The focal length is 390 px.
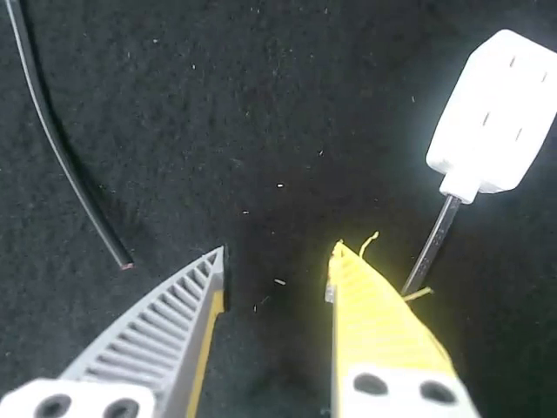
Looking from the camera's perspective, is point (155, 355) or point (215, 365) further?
point (215, 365)

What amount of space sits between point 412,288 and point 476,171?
0.149 feet

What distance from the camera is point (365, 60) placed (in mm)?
151

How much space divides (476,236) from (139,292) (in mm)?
122

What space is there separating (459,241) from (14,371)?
16.4 centimetres

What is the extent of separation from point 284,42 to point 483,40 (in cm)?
7.6

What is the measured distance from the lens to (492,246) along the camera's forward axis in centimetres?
14.2

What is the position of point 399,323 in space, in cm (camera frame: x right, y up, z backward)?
(2.8, -2.6, -8.7)

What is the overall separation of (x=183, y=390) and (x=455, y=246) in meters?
0.107

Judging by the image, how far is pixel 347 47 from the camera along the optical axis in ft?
0.496

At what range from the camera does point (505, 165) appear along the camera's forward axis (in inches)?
5.14

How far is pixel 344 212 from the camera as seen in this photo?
144mm

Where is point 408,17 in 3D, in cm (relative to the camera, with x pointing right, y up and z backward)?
(5.4, 7.1, -15.3)

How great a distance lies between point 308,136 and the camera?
5.80 inches

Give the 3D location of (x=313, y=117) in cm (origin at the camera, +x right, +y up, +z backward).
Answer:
(1.7, 3.2, -14.8)

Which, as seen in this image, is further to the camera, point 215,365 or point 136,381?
point 215,365

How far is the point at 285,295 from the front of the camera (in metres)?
0.141

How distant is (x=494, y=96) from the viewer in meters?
0.130

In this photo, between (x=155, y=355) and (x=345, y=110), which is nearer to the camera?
(x=155, y=355)

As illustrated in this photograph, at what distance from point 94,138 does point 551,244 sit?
6.70 inches

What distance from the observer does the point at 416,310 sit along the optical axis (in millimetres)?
140
